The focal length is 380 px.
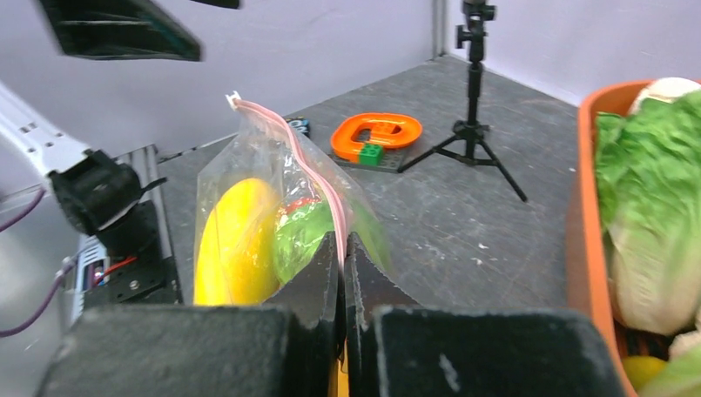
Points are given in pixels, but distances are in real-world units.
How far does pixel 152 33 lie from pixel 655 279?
0.379m

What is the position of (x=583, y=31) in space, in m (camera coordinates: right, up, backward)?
(0.391, 0.279, -0.628)

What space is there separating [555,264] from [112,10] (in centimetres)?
46.8

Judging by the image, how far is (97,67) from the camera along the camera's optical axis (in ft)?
2.170

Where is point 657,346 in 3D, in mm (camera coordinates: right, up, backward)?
(229, -111, -283)

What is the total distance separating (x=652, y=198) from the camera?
256mm

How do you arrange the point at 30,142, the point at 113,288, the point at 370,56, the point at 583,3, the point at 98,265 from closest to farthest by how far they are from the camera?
the point at 30,142 < the point at 113,288 < the point at 98,265 < the point at 583,3 < the point at 370,56

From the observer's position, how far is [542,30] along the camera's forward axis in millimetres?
695

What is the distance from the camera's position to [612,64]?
60.8 centimetres

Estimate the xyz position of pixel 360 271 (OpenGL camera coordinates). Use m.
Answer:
(0.003, -0.019, -0.100)

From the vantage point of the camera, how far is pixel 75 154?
443 mm

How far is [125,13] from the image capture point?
0.230m

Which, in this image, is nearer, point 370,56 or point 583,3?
point 583,3

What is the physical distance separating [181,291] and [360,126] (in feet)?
1.270

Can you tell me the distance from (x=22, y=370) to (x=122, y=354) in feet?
1.806

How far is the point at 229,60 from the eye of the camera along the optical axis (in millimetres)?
756

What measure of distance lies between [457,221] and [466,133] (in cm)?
13.0

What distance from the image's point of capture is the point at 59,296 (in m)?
0.495

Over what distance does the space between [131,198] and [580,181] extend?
1.615ft

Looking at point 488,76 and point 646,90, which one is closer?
point 646,90

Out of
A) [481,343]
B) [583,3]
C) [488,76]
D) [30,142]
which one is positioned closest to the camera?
[481,343]

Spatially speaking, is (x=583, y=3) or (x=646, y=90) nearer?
(x=646, y=90)

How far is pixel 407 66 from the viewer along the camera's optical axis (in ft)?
3.160
